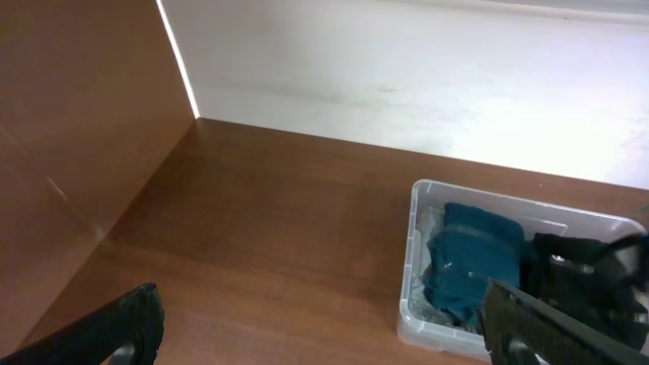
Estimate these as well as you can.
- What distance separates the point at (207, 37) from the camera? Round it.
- 76 cm
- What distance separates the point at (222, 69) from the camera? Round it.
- 81 cm
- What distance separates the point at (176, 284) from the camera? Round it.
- 62 cm
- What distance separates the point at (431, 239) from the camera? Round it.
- 58 cm
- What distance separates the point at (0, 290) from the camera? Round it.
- 50 cm
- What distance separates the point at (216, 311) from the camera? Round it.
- 59 cm
